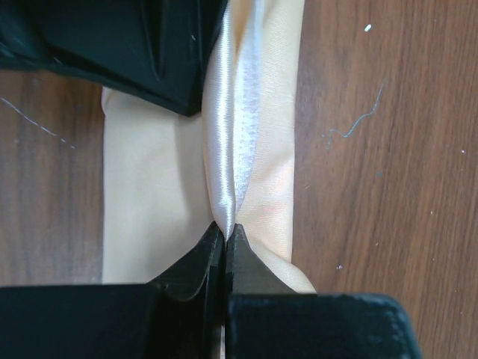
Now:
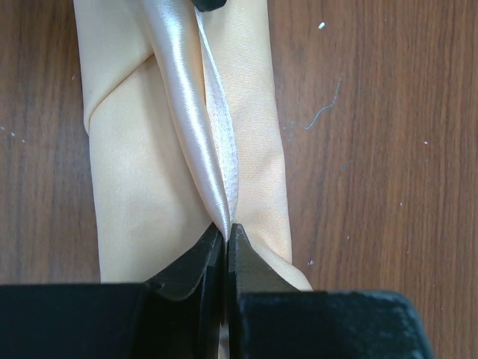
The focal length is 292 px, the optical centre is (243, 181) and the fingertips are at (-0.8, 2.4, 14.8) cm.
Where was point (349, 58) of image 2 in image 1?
[393, 63]
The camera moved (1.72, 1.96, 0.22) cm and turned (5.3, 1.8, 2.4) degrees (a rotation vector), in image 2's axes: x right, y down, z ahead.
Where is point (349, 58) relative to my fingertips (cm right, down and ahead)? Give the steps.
Same point in image 1: (393, 63)
Lens distortion: small
Without the rotation = (393, 63) rotated by (-5.3, -1.8, -2.4) degrees = (373, 89)
Disparity in y = 89 − 58 = 31 px
Pixels from centre = 89 − 181 = -92 px
Depth = (focal length × move down − pixels from centre × move ahead) / disparity = (292 × 1.96 − (-92) × 0.22) / 31 = (572.32 − (-20.24)) / 31 = 592.56 / 31 = 19.1 cm
Right of the camera = (x − centre x) × depth / focal length = (349 − 243) × 19.1 / 292 = 6.9 cm
Down from the camera = (y − centre y) × depth / focal length = (58 − 181) × 19.1 / 292 = -8.0 cm
Offset = (right, down, depth) − fingertips = (6.9, -8.0, 19.1) − (-0.8, 2.4, 14.8) = (7.7, -10.4, 4.3) cm
Between the fingers? no
